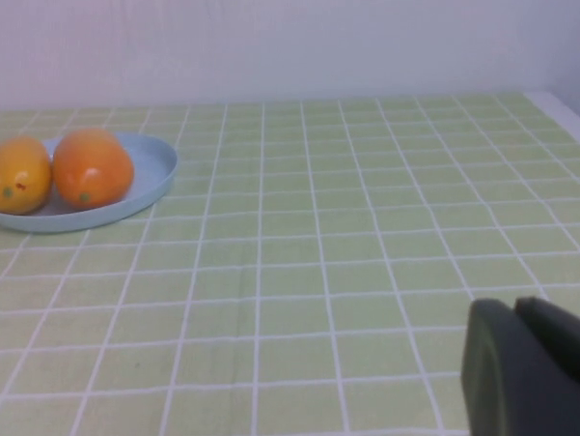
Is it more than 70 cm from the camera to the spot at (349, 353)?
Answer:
nope
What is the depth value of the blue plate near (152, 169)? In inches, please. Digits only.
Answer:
22.5
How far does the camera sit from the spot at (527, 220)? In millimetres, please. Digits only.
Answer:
485
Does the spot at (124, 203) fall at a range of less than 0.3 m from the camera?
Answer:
nope
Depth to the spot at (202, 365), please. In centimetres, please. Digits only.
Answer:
34.1
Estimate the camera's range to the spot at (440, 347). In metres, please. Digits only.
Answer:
0.352
